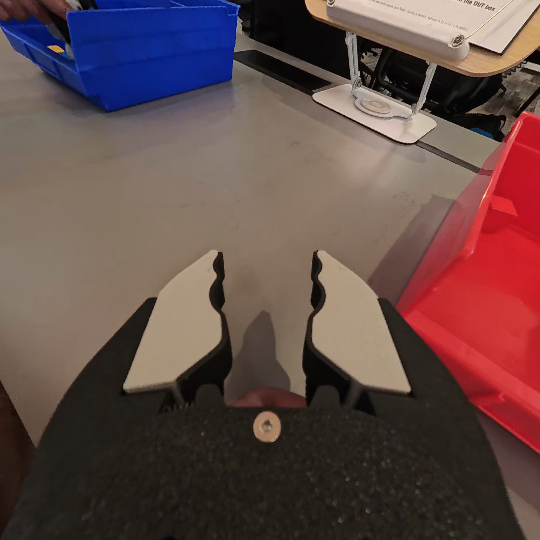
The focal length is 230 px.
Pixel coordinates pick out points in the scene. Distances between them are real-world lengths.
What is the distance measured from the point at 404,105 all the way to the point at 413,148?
20.0cm

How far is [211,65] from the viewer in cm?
41.1

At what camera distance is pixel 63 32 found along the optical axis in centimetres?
28.4

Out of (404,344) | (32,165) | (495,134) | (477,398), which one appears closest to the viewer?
(404,344)

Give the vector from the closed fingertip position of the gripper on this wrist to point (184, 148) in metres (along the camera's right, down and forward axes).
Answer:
(-0.115, -0.155, 0.165)

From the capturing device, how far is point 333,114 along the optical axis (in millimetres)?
435

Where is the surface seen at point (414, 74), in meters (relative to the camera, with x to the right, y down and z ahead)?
(0.815, -1.103, 1.276)

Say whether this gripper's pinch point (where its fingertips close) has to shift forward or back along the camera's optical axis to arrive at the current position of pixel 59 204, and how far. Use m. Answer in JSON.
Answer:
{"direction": "forward", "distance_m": 0.083}

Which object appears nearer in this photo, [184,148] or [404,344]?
[404,344]

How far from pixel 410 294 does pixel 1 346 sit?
28.5 centimetres

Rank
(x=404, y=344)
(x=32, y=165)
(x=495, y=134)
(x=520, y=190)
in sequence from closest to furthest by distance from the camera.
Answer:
(x=404, y=344)
(x=32, y=165)
(x=520, y=190)
(x=495, y=134)

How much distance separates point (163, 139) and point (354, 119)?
338 millimetres

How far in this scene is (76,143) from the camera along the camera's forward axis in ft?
0.94

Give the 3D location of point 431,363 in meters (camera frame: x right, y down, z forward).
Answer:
(0.048, 0.028, 0.067)

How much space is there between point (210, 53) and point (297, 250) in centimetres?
41.4

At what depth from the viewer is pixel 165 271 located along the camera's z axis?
19.9 cm

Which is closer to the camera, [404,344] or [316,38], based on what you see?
[404,344]

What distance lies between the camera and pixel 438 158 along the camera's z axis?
384mm

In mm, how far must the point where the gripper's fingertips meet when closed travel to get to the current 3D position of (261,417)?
102

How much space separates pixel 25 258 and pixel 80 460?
0.732ft

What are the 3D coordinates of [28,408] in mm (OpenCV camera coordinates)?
(-144, 83, 135)

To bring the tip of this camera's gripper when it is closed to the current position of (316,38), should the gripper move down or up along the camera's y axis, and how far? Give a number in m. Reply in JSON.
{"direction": "up", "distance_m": 0.739}

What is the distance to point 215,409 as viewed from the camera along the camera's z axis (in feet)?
0.17

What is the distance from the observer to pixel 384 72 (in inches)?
54.96

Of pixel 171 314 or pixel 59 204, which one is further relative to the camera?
pixel 59 204

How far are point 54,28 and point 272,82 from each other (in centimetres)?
35.6

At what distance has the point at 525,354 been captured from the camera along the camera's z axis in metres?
0.19
